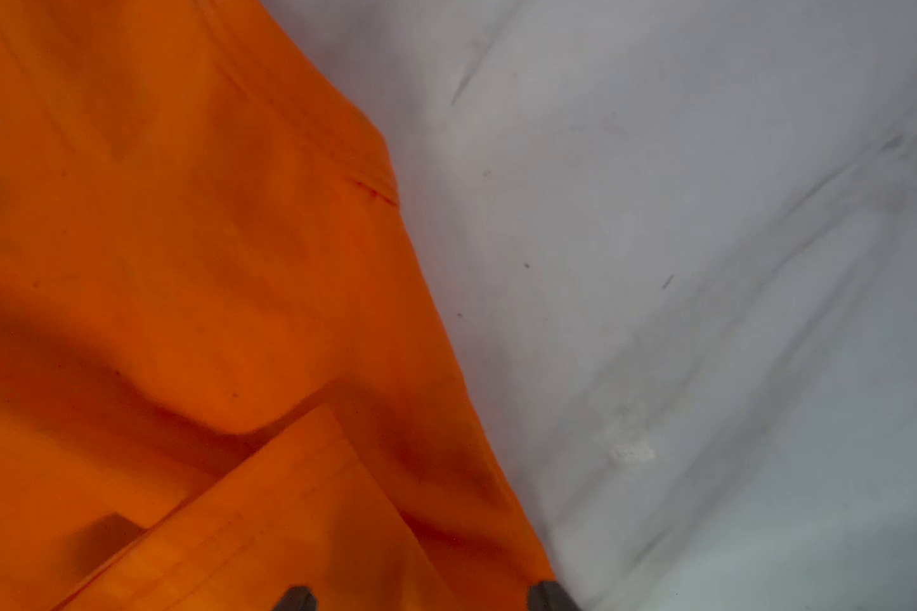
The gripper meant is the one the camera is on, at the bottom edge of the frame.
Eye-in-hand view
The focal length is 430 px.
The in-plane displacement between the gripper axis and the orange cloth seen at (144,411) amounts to eight centimetres to the left and two centimetres up.
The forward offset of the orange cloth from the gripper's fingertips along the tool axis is five centimetres.
